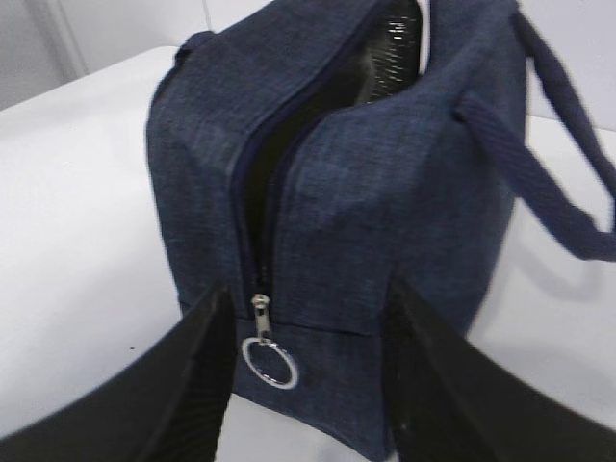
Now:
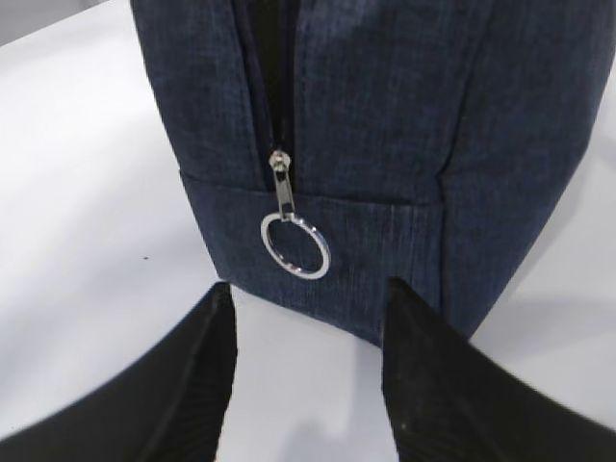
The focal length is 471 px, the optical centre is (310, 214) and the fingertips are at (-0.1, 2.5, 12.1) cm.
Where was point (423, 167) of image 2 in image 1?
[367, 313]
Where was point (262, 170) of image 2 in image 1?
[246, 305]
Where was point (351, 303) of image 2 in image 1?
[314, 406]
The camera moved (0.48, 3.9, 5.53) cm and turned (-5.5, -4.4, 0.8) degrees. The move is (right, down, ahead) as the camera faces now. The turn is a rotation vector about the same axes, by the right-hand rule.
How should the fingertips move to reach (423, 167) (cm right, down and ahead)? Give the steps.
Same point in image 1: (367, 313)
Lens distortion: small
Corrected for the turn = (367, 313) rotated by (5.5, 4.4, -0.8) degrees = (404, 266)
Shift in y = 266 - 167 = 99 px
Pixels from centre = 266 - 214 = 52 px
Depth = (focal length * move down - pixels from centre * move ahead) / shift = (471 * 3.9 - 52 * 5.53) / 99 = (1836.9 - 287.56) / 99 = 1549.34 / 99 = 15.6 cm
Right of the camera = (x - centre x) * depth / focal length = (423 - 310) * 15.6 / 471 = 3.7 cm
Down from the camera = (y - centre y) * depth / focal length = (167 - 214) * 15.6 / 471 = -1.6 cm
Offset = (right, down, depth) - fingertips = (3.7, -1.6, 15.6) - (-0.1, 2.5, 12.1) = (3.8, -4.1, 3.5) cm
If I closed now, would that point be between the fingertips? no
